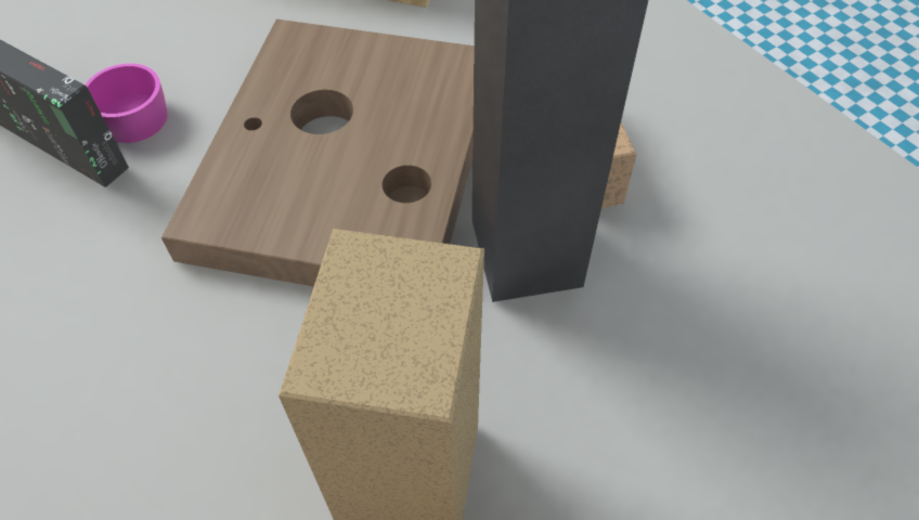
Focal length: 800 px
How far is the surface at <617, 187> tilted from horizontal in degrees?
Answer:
approx. 90 degrees
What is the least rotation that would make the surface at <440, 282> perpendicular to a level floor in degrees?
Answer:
approx. 90 degrees
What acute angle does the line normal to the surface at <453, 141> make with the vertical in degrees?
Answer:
approx. 0 degrees
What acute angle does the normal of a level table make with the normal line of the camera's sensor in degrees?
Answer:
approx. 35 degrees
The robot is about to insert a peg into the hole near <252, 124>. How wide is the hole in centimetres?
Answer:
approx. 0.8 centimetres
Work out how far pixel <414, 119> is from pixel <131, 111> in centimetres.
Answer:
approx. 13.0 centimetres
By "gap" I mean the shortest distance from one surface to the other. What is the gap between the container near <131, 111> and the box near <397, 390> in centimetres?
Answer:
approx. 18.1 centimetres
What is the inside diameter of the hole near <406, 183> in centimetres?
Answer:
approx. 2.1 centimetres
